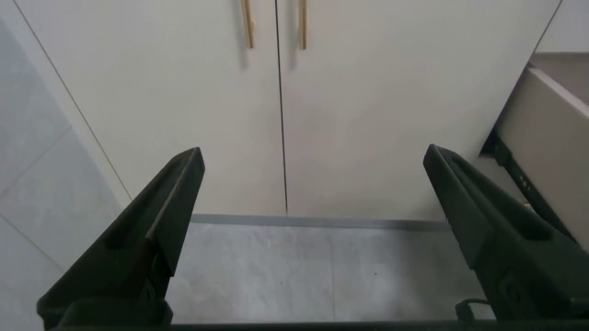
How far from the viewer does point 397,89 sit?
0.514 meters

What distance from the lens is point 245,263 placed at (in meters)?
0.784

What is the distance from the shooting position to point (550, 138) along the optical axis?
0.453 metres

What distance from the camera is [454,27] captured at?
1.446ft

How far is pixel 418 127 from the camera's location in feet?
1.857

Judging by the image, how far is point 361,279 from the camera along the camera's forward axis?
752 millimetres

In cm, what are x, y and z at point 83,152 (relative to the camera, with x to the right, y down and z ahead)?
(-45.0, -3.5, 63.4)

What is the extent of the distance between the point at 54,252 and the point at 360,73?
67.0cm

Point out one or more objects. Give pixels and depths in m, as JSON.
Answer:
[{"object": "cabinet doors", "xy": [368, 101], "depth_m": 0.533}]

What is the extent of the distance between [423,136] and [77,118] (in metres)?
0.684

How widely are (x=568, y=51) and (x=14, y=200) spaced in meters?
0.937

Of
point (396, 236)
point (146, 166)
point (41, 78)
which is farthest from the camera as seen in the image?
point (396, 236)

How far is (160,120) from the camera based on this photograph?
578 mm

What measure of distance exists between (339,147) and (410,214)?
11.56 inches

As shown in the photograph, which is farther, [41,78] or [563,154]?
[41,78]

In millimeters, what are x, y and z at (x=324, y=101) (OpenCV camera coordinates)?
(58, -121, 536)

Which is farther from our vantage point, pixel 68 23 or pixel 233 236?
pixel 233 236

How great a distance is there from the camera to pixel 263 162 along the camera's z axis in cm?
64.2
